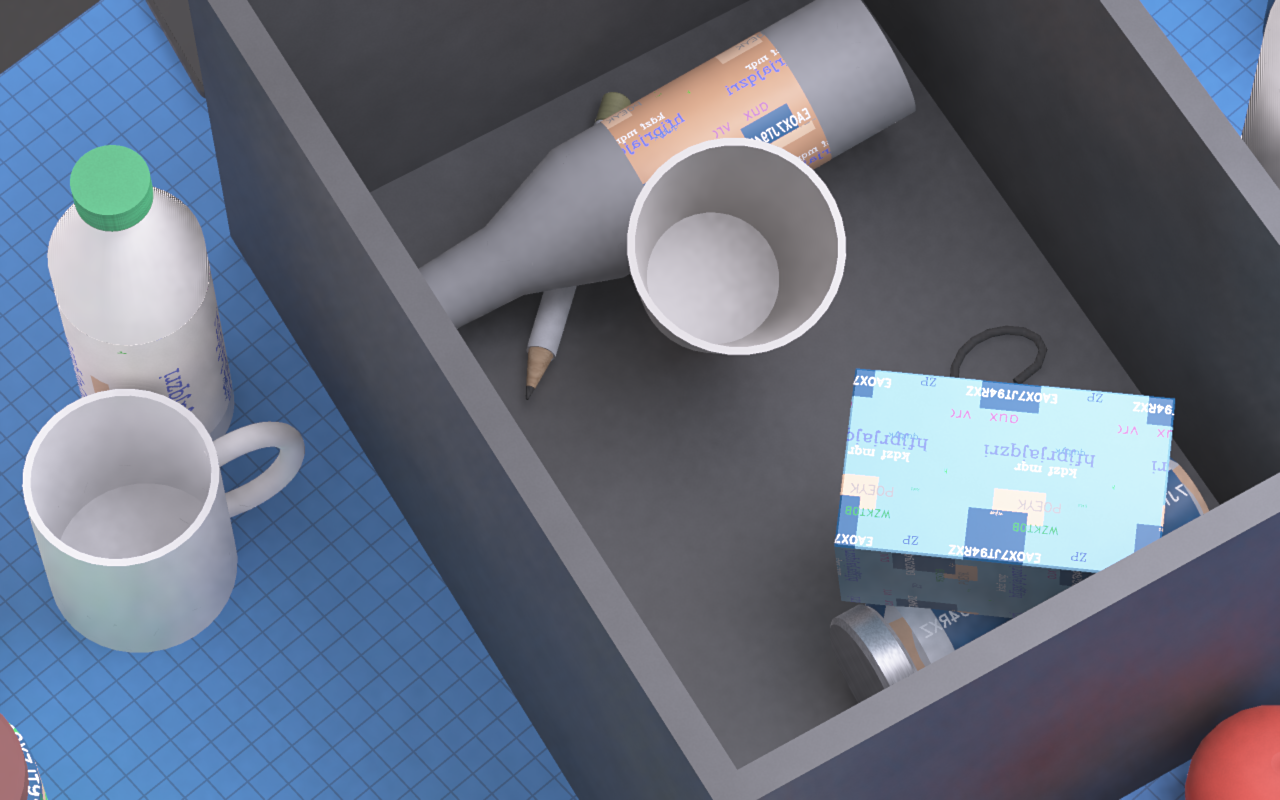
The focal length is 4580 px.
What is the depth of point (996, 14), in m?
1.820
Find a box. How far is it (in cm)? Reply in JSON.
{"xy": [993, 490], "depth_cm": 171.0}
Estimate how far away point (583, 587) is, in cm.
160.5
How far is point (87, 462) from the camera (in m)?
1.831
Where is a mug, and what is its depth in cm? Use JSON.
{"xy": [139, 504], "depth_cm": 185.9}
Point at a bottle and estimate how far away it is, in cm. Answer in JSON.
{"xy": [602, 171], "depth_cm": 184.7}
